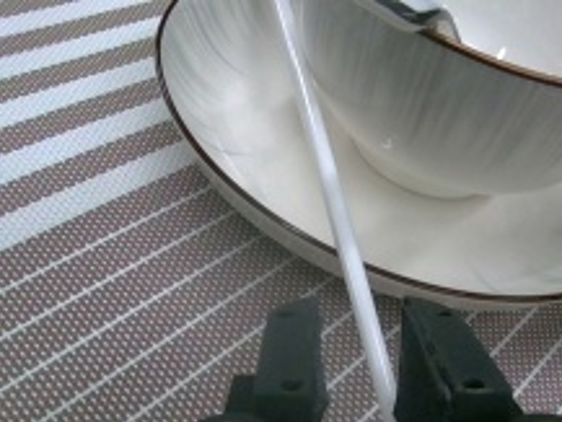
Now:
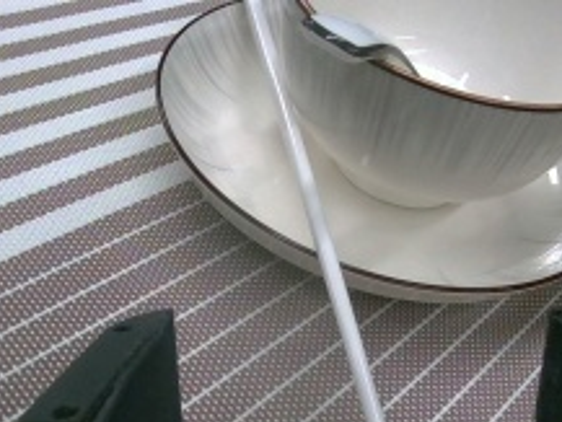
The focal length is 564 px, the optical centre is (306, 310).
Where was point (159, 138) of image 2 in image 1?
[156, 116]
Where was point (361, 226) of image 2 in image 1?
[386, 219]
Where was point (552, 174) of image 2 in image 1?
out of view
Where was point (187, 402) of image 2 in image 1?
out of view
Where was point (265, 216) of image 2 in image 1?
[280, 207]
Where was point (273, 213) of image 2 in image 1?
[288, 204]
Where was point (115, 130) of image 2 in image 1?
[106, 106]
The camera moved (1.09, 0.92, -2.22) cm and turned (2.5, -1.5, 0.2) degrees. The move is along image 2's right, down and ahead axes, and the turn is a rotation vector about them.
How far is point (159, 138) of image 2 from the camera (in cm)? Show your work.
Same point in image 1: (156, 116)
Lens distortion: small
Without the rotation = (156, 116) rotated by (-2.5, 1.5, -0.2) degrees = (173, 145)
Parallax in x = 173 - 159 = 14 px
Pixels from centre = 173 - 306 = -133 px
Depth = (focal length * move right - pixels from centre * move ahead) / parallax = (564 * 1.09 - (-133) * (-2.22)) / 14 = (614.76 - 295.26) / 14 = 319.5 / 14 = 22.8 cm
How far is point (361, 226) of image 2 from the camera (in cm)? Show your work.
Same point in image 1: (386, 219)
Lens distortion: small
Without the rotation = (386, 219) rotated by (-2.5, 1.5, -0.2) degrees = (400, 243)
Parallax in x = 400 - 361 = 39 px
Pixels from centre = 400 - 306 = 94 px
Depth = (focal length * move right - pixels from centre * move ahead) / parallax = (564 * 1.09 - 94 * (-2.22)) / 39 = (614.76 - (-208.68)) / 39 = 823.44 / 39 = 21.1 cm
